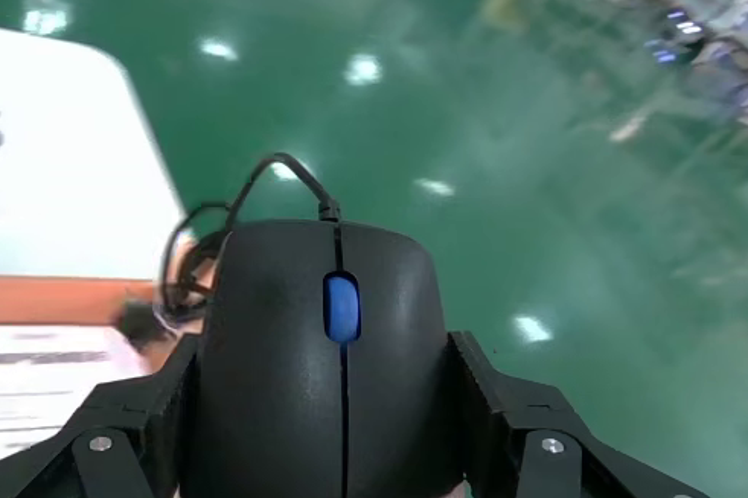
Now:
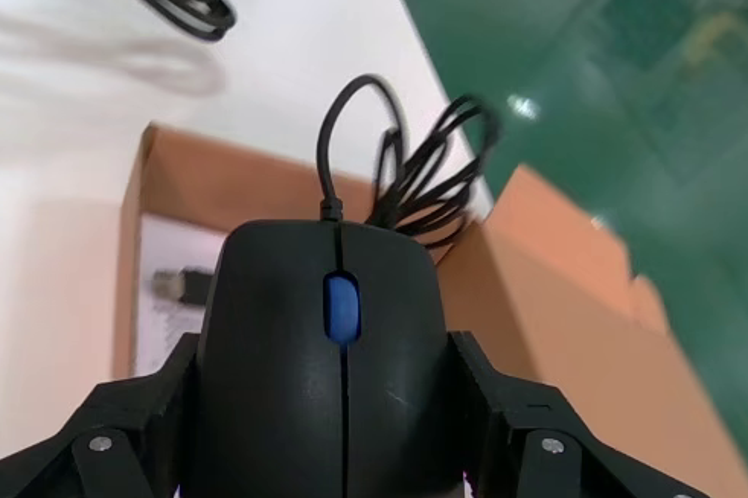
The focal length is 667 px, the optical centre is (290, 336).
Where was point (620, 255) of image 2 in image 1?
hidden
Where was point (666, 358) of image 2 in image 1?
hidden
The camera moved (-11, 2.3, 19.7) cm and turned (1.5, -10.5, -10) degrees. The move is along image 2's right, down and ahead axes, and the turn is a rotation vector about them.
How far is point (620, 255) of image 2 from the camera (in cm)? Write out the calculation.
In image 1: hidden, so can't triangulate
Estimated depth ≈ 40.9 cm
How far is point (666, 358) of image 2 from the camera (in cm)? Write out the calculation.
In image 1: hidden, so can't triangulate
Estimated depth ≈ 39.9 cm
